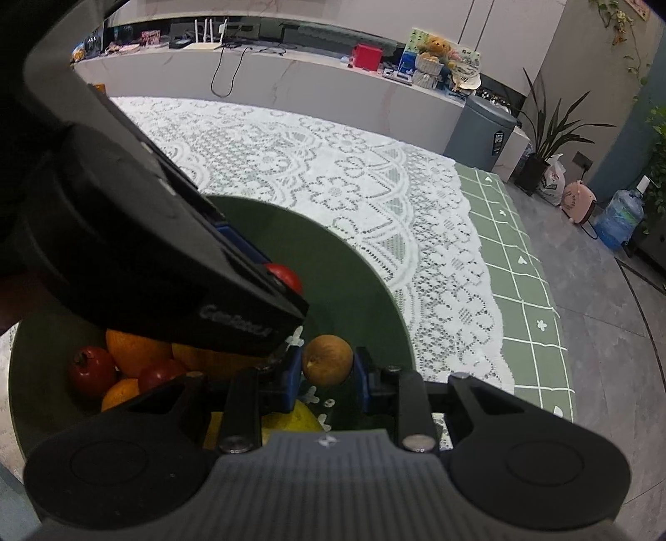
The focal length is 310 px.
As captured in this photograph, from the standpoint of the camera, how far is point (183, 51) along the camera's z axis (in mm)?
1164

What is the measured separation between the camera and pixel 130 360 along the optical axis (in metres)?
0.143

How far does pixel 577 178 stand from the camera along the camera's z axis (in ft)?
5.073

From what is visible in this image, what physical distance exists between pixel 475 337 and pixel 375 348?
5.73 inches

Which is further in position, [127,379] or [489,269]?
[489,269]

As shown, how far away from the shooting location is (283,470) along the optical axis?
0.159 feet

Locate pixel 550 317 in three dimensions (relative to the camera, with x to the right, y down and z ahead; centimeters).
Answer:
(25.2, 4.3, 28.6)

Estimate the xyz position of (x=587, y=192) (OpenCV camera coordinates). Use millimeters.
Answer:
(1547, -520, 1322)

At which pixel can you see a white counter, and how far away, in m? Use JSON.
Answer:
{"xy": [291, 83], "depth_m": 1.289}

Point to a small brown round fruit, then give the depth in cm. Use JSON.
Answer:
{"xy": [327, 360], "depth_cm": 13.5}

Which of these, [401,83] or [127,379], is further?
[401,83]

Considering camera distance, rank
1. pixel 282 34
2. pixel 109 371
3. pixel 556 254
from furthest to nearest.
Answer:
1. pixel 282 34
2. pixel 556 254
3. pixel 109 371

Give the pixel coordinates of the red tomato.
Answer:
[285,278]

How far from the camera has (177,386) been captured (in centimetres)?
7.9

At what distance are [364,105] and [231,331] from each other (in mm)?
1531

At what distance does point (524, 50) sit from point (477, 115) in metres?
0.689

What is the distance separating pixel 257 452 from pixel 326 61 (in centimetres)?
162.7

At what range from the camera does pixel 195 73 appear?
1.260 meters

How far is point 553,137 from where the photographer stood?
1.229m

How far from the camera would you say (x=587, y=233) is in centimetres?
144.1

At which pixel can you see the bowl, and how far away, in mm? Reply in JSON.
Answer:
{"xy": [366, 291], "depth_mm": 164}
